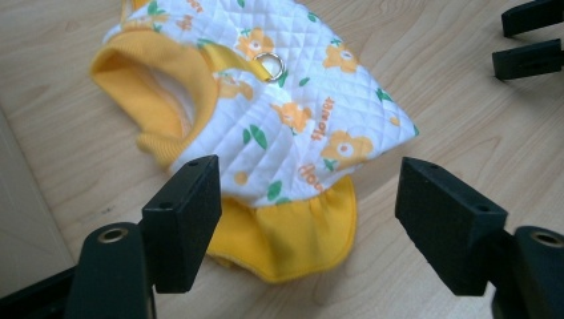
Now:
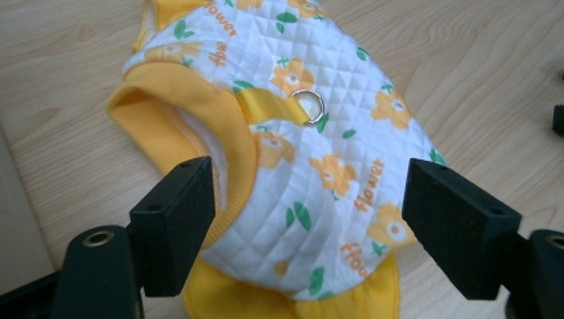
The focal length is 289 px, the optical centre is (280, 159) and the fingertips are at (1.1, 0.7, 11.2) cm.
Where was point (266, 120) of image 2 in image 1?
[227, 68]
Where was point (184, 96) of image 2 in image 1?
[155, 55]
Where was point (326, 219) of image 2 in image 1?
[283, 144]
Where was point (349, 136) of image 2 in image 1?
[304, 83]
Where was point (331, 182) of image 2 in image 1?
[290, 121]
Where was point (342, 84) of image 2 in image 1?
[297, 44]
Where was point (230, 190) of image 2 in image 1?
[195, 119]
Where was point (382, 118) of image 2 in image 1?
[332, 66]
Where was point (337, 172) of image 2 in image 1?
[296, 114]
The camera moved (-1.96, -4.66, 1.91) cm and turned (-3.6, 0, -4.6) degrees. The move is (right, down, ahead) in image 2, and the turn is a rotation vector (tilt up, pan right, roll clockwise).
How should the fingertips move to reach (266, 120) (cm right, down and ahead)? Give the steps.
In image 1: (227, 68)
Lens distortion: small
Corrected for the turn = (227, 68) rotated by (3.6, 0, 4.6) degrees = (234, 44)
Disparity in y = 44 − 120 = -76 px
Pixels from centre = 44 − 159 = -115 px
Depth = (focal length × move down − pixels from centre × move ahead) ÷ disparity = (289 × (-4.66) − (-115) × 1.91) ÷ (-76) = (-1346.74 − (-219.65)) ÷ (-76) = -1127.09 ÷ (-76) = 14.8 cm
Right of the camera = (x − centre x) × depth ÷ focal length = (266 − 280) × 14.8 ÷ 289 = -0.7 cm
Down from the camera = (y − centre y) × depth ÷ focal length = (120 − 159) × 14.8 ÷ 289 = -2.0 cm
Offset = (right, down, depth) − fingertips = (-0.7, -2.0, 14.8) − (1.1, 0.7, 11.2) = (-1.8, -2.7, 3.6) cm
Between the fingers? no
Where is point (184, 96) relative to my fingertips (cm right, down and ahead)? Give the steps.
In image 1: (155, 55)
Lens distortion: small
Corrected for the turn = (155, 55) rotated by (3.6, 0, 4.6) degrees = (161, 24)
Disparity in y = 24 − 96 = -72 px
Pixels from centre = 24 − 159 = -135 px
Depth = (focal length × move down − pixels from centre × move ahead) ÷ disparity = (289 × (-4.66) − (-135) × 1.91) ÷ (-72) = (-1346.74 − (-257.85)) ÷ (-72) = -1088.89 ÷ (-72) = 15.1 cm
Right of the camera = (x − centre x) × depth ÷ focal length = (184 − 280) × 15.1 ÷ 289 = -5.0 cm
Down from the camera = (y − centre y) × depth ÷ focal length = (96 − 159) × 15.1 ÷ 289 = -3.3 cm
Offset = (right, down, depth) − fingertips = (-5.0, -3.3, 15.1) − (1.1, 0.7, 11.2) = (-6.1, -4.0, 3.9) cm
Between the fingers? no
